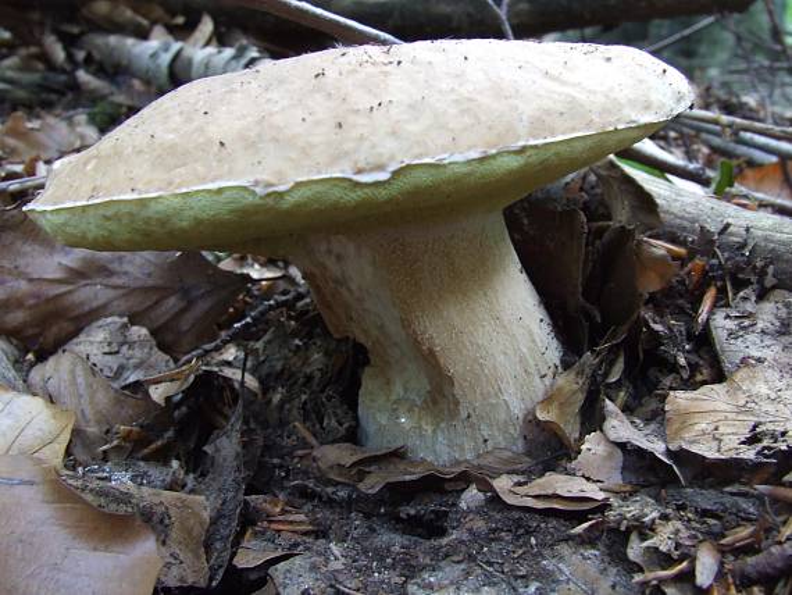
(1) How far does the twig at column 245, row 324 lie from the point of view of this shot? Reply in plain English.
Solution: The twig at column 245, row 324 sits 287mm from the camera.
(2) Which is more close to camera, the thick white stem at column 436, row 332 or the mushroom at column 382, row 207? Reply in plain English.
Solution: When the thick white stem at column 436, row 332 and the mushroom at column 382, row 207 are compared by distance to the camera, the closer is the mushroom.
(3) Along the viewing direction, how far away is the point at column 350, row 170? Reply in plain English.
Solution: The distance between the lens and the point at column 350, row 170 is 183mm.
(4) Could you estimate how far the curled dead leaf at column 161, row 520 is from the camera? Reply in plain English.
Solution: From where the picture was taken, the curled dead leaf at column 161, row 520 is about 214mm away.
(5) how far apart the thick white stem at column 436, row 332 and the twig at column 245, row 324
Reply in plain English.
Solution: The thick white stem at column 436, row 332 and the twig at column 245, row 324 sit about 74mm from each other.
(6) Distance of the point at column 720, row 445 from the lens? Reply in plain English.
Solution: The camera is separated from the point at column 720, row 445 by 214mm.
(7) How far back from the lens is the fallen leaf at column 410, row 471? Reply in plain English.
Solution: The fallen leaf at column 410, row 471 has a depth from the camera of 233mm.
